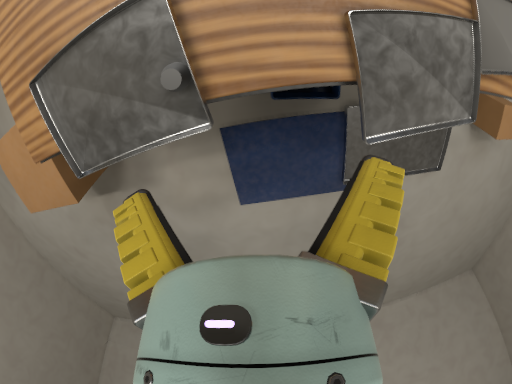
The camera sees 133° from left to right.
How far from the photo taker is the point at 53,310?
2.35 m

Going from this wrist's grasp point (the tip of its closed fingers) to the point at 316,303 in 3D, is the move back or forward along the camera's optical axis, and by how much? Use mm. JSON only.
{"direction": "back", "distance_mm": 80}

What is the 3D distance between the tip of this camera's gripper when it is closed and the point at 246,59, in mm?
433

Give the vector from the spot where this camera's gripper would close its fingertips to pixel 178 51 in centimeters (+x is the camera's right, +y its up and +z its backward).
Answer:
(-17.5, 32.0, -28.9)

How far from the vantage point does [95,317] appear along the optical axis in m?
3.34

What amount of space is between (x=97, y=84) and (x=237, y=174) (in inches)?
45.66

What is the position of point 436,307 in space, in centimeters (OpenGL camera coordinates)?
(361.2, -231.2, -290.7)

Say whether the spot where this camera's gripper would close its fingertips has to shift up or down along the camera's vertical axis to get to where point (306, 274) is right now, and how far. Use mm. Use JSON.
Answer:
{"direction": "down", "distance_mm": 16}

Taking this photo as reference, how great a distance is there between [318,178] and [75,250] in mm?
3156

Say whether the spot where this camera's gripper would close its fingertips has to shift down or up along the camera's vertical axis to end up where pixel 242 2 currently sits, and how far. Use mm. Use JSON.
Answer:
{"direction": "up", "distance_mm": 407}

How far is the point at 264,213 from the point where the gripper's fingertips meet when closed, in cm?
168.5

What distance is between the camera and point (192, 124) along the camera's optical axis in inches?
20.59

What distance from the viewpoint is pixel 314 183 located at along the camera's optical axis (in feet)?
5.24

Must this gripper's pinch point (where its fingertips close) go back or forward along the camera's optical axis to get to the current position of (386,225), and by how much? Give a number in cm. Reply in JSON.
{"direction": "back", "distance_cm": 5.3}

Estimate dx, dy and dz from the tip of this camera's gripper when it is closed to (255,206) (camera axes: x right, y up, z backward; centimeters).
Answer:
(-0.3, -11.4, -162.6)

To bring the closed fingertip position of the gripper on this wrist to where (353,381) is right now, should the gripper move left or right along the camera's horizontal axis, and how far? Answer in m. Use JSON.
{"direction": "right", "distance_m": 0.018}

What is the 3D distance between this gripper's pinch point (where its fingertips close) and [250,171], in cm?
141.5

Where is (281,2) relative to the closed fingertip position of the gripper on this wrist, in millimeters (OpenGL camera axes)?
(56, 409, -229)

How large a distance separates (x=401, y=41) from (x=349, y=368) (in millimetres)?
637

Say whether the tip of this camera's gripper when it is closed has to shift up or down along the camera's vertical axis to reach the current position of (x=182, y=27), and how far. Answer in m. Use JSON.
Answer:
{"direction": "up", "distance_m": 0.368}
